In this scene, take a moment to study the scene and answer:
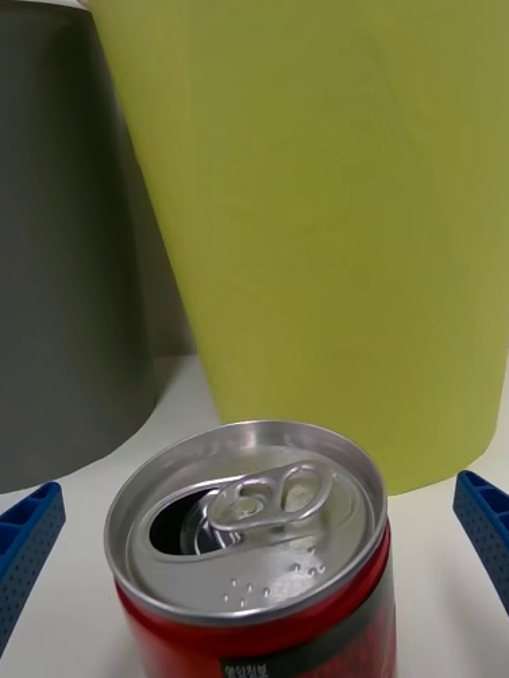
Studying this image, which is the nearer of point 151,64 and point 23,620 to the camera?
point 151,64

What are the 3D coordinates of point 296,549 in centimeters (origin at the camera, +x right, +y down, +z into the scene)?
(0.7, 3.4, 8.6)

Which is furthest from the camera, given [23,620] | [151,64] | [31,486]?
[31,486]

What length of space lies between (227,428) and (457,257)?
0.126 meters

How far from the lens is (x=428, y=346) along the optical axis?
0.215 meters

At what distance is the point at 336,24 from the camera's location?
157mm

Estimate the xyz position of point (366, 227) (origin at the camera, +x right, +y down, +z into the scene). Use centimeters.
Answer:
(4.0, -4.0, 18.9)

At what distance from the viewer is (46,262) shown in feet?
0.832

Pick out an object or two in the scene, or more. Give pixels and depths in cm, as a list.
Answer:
- gray bin (33,243): 24.7 cm
- light green bin (343,176): 18.0 cm
- red can (255,608): 7.6 cm

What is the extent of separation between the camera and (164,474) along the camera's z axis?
109mm

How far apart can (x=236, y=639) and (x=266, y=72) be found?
0.157 meters

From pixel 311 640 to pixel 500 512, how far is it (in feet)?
0.214

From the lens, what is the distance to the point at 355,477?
10.1 cm

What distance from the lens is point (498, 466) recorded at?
25.1 centimetres

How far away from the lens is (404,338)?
0.694 ft

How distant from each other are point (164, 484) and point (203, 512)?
0.012 meters

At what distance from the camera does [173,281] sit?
0.387 m

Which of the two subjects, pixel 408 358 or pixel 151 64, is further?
pixel 408 358
